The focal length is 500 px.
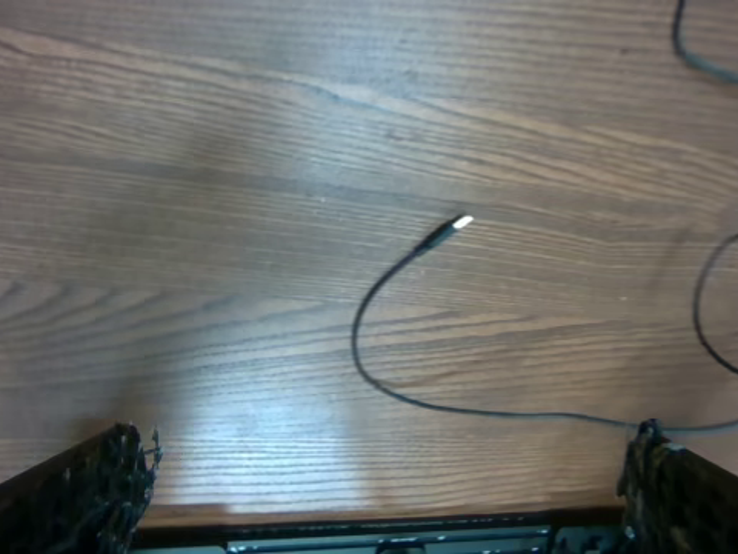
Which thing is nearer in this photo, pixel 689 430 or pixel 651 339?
pixel 651 339

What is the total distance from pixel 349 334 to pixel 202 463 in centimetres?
16.1

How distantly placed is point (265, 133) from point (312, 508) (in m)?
0.319

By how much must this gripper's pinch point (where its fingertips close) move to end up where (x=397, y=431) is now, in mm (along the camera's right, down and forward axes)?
(22, 102, 343)

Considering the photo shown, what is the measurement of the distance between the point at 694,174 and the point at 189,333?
444 millimetres

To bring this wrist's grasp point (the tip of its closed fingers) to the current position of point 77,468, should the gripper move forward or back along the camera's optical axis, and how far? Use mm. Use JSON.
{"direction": "back", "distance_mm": 17}

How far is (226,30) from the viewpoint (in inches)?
13.16

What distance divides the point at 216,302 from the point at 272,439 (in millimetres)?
127

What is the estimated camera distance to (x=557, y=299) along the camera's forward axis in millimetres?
433

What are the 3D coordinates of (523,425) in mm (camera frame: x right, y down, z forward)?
(145, 139, 461)

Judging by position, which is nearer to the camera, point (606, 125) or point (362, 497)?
point (606, 125)

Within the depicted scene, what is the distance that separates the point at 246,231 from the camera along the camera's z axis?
14.60 inches

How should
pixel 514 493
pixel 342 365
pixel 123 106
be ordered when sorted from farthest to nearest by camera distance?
pixel 514 493, pixel 342 365, pixel 123 106

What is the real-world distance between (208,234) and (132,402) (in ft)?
0.472

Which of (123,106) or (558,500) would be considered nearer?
(123,106)

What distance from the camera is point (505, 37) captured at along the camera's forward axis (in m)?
0.367

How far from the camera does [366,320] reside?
406 millimetres

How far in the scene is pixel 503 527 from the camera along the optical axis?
47.0 centimetres

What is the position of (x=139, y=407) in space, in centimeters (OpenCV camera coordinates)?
(-17.6, 10.0, 39.1)

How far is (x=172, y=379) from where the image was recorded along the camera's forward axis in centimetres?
39.0

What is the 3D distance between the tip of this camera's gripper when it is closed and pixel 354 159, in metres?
0.301

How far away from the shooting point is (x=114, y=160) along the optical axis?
0.343 metres

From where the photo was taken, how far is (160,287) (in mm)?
370

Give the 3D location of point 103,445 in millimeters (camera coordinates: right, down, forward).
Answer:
(-45, 28, 86)

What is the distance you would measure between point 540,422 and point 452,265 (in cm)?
18.3

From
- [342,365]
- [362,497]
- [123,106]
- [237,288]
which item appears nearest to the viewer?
[123,106]

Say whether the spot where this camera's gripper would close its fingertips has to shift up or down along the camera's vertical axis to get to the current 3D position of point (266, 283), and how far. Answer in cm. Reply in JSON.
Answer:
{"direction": "up", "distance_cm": 2.9}
